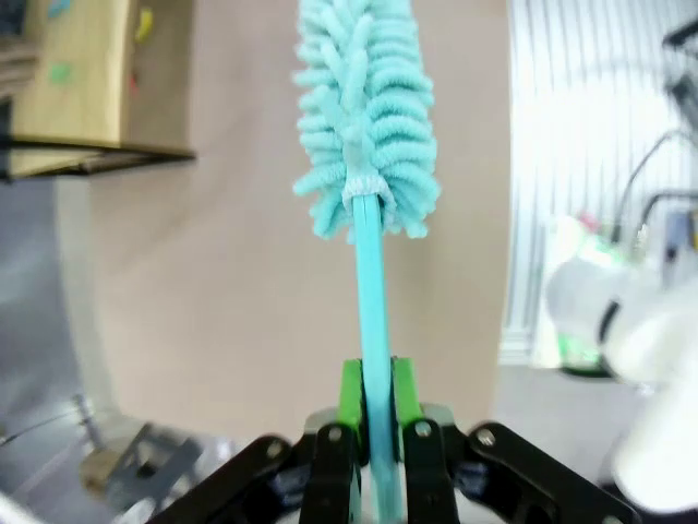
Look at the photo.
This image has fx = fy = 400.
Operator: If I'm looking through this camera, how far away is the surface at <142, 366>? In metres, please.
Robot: The surface at <142, 366> sits about 0.546 m away.
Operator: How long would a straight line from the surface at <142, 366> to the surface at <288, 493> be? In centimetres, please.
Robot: I'd say 55.2 cm.
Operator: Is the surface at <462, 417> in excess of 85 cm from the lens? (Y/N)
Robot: N
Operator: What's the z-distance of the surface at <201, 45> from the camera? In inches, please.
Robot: Approximately 17.3 in.
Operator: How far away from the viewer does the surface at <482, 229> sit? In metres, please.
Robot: That's 0.448 m.
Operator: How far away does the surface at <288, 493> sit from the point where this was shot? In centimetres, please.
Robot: The camera is 9.9 cm from the surface at <288, 493>.
